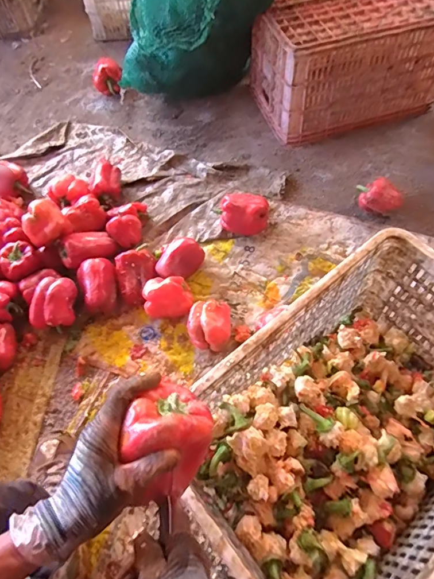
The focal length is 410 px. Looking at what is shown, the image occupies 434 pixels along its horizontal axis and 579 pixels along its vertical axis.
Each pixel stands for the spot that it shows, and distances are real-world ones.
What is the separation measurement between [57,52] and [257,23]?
0.854m

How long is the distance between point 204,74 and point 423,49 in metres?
0.633

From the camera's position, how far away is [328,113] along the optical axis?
45.18 inches

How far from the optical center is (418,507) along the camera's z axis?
672mm

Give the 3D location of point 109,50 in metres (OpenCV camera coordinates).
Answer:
(-0.430, -0.961, 1.609)

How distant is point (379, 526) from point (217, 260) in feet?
2.056

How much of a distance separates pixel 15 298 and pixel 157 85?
77.7 cm

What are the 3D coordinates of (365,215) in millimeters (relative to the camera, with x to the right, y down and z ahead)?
(391, -195, 1063)

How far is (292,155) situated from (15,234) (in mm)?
773

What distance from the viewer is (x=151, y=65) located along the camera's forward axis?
3.856 feet

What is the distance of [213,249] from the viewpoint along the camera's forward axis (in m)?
1.031

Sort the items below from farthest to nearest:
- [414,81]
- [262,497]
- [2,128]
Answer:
[2,128]
[414,81]
[262,497]

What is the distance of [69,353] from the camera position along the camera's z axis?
923 millimetres

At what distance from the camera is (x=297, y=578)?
0.606m

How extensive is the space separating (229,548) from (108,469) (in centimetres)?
21.9

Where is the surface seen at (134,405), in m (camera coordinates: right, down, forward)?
(-0.077, 0.108, 0.391)

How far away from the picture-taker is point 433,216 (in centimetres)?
104.4

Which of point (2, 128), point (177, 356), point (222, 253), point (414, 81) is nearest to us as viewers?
point (177, 356)

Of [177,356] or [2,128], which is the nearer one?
[177,356]

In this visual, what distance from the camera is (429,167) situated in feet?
3.680

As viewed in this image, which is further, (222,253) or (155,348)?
(222,253)

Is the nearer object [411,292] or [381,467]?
[381,467]

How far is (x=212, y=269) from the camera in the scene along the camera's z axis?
1.010m
